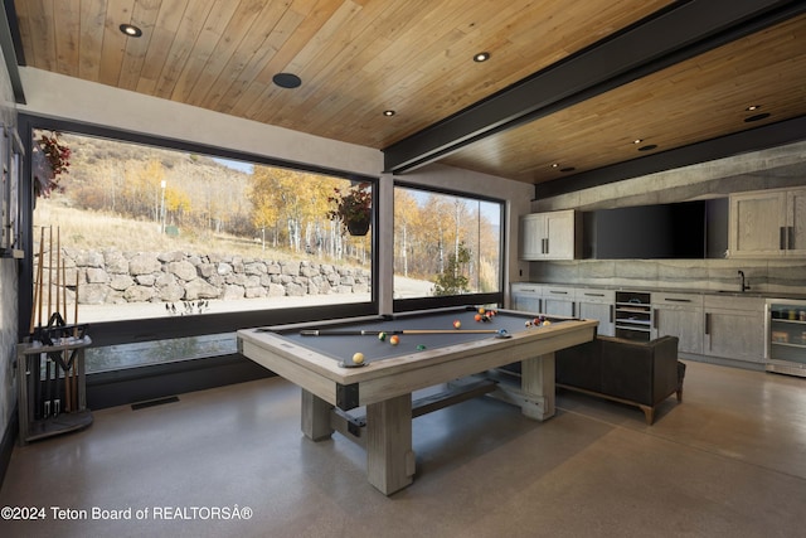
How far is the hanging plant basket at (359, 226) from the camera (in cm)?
492.2
